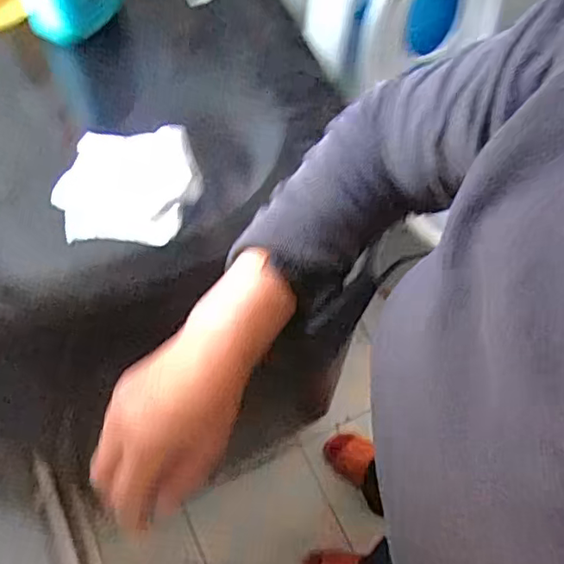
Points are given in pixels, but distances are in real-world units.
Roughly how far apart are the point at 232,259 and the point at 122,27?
0.55 metres

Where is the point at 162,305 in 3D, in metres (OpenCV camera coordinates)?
(-0.238, 0.047, 1.105)

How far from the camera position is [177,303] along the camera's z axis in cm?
109.2

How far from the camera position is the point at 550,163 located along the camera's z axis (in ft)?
0.82

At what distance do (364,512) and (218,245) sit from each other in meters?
0.73

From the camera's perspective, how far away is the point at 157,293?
1.08 metres

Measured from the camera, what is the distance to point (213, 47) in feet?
2.68

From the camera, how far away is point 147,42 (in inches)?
31.97

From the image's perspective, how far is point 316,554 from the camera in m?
1.19

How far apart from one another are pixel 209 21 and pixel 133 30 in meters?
0.11

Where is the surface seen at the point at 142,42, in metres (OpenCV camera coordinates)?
(-0.204, -0.351, 0.812)

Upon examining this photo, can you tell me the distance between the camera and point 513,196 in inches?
10.38

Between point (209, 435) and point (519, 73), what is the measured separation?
28.4 cm

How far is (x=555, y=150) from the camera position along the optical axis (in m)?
0.25

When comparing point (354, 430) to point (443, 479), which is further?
point (354, 430)

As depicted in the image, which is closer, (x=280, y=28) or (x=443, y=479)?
(x=443, y=479)

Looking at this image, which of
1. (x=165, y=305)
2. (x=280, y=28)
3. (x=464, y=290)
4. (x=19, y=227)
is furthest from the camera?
(x=19, y=227)

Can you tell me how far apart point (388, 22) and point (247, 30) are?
0.47m

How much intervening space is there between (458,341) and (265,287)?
139mm

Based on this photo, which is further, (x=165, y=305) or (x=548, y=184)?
(x=165, y=305)

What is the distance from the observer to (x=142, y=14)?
0.76 meters

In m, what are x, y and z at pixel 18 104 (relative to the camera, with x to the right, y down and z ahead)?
(-0.422, -0.284, 0.888)

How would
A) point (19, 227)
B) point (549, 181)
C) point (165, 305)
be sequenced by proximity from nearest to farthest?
point (549, 181), point (165, 305), point (19, 227)
